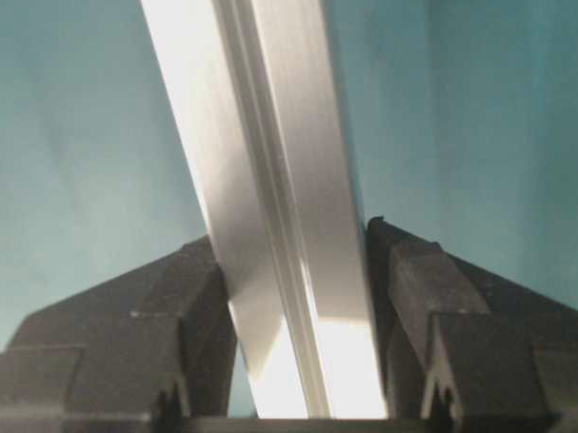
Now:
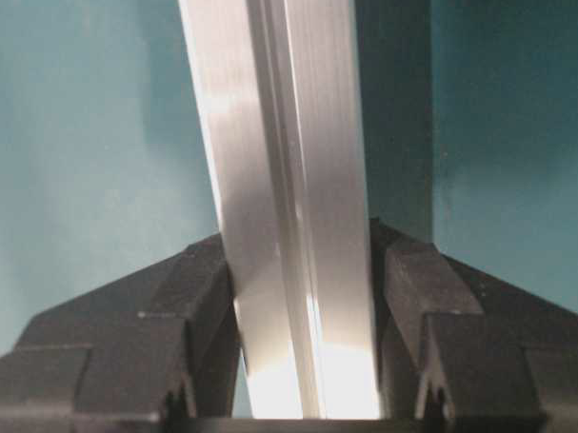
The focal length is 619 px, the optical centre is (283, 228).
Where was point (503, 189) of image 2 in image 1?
[409, 41]
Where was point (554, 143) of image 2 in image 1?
[432, 14]
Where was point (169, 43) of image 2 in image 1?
out of view
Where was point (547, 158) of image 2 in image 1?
[429, 22]
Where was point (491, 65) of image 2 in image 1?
out of view
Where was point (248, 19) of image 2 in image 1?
out of view
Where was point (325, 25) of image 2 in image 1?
out of view
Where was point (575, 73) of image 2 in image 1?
out of view
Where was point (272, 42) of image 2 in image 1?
out of view
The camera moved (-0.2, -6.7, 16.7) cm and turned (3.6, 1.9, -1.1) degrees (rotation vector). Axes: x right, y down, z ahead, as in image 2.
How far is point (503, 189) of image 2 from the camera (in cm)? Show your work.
In image 1: (409, 41)
Lens distortion: small
With the camera's turn undone = (409, 41) rotated by (-3.6, -1.9, 1.1) degrees = (389, 86)
Parallax in x = 389 - 503 = -114 px
Pixels from centre = 389 - 283 = 106 px
Depth = (focal length * move right - pixels from centre * move ahead) / parallax = (619 * (-0.2) - 106 * 16.7) / (-114) = (-123.8 - 1770.2) / (-114) = -1894 / (-114) = 16.6 cm
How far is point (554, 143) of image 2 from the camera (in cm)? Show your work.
In image 1: (432, 14)
Lens distortion: small
With the camera's turn undone = (432, 14) rotated by (-3.6, -1.9, 1.1) degrees = (411, 61)
Parallax in x = 411 - 554 = -143 px
Pixels from centre = 411 - 283 = 128 px
Depth = (focal length * move right - pixels from centre * move ahead) / parallax = (619 * (-0.2) - 128 * 16.7) / (-143) = (-123.8 - 2137.6) / (-143) = -2261.4 / (-143) = 15.8 cm
